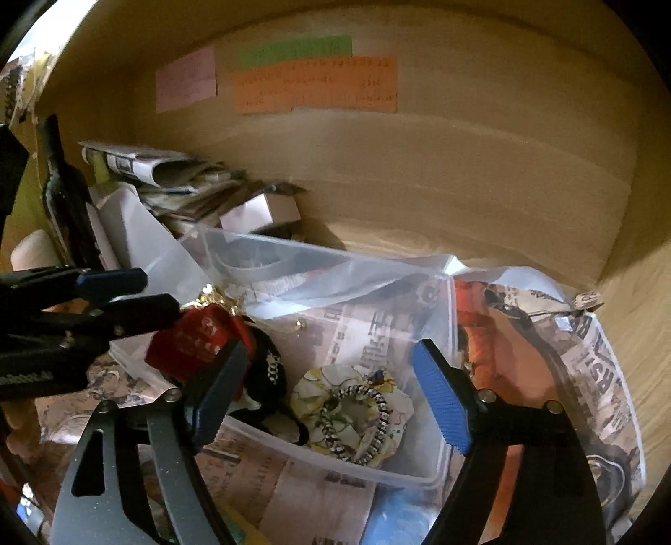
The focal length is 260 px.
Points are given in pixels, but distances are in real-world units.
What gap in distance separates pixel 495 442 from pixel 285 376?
161 mm

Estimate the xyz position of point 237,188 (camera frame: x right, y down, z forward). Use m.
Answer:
(-0.117, -0.114, 0.305)

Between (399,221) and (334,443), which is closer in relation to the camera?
(334,443)

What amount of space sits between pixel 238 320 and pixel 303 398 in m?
0.077

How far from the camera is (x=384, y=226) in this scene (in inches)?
12.02

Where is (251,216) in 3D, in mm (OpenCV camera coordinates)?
(-85, -67, 272)

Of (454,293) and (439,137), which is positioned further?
(439,137)

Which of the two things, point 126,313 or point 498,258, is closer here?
point 126,313

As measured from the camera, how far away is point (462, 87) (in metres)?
0.178

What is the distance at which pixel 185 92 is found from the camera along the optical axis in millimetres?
271

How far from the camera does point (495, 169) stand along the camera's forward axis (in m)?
0.214

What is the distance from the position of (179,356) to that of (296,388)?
0.089 metres

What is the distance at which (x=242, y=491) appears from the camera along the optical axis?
123mm

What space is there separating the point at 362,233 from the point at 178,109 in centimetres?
35.2

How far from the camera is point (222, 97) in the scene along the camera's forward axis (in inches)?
10.50

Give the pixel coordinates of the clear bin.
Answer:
(319, 268)

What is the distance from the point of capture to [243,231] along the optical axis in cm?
28.0

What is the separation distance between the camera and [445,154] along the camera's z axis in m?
0.229
